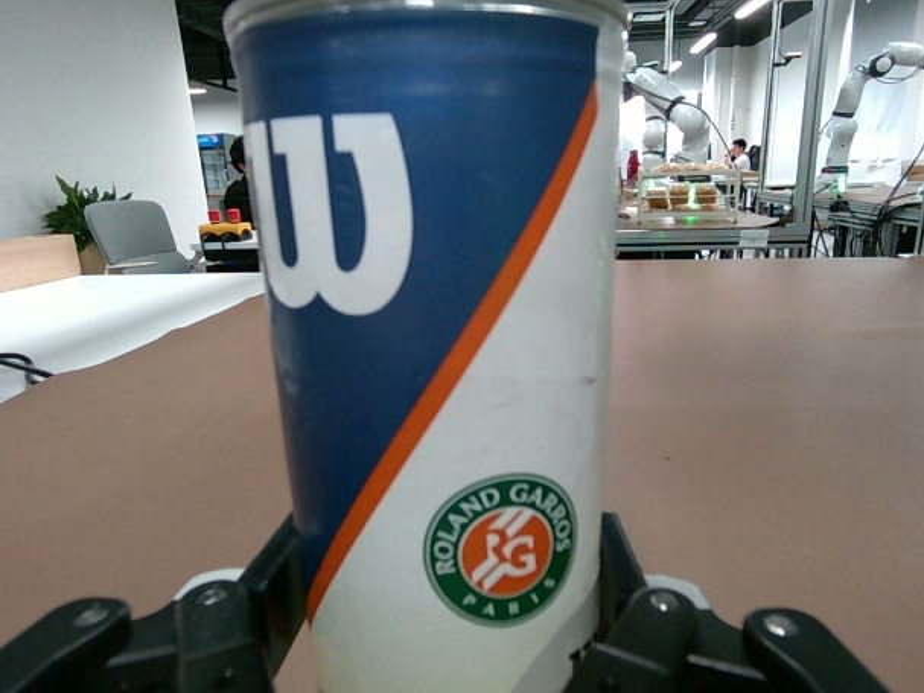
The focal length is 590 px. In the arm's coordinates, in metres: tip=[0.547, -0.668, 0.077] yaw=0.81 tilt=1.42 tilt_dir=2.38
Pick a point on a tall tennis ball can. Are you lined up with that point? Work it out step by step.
Tall tennis ball can: at (431, 107)
Going straight down, the gripper lands: below the image
Gap right in the image: about 0.006 m
Gap up in the image: about -0.054 m, ignoring height (the point only appears above the landing spot because of the viewpoint)
Image right, in the arm's axes = (cos(yaw), sin(yaw)) = (cos(0.81), sin(0.81)) = (0.689, 0.724)
Image up, in the arm's axes = (-sin(yaw), cos(yaw)) = (-0.724, 0.689)
Move = gap right * image right + gap up * image up = 0.006 * (0.689, 0.724) + (-0.054) * (-0.724, 0.689) = (0.043, -0.033) m
Goal = tip + move = (0.547, -0.668) + (0.043, -0.033) = (0.590, -0.701) m
Distance to move = sqrt(0.043^2 + (-0.033)^2) = 0.054 m
Lined up (within 0.02 m)? 0.054 >= 0.02, so no
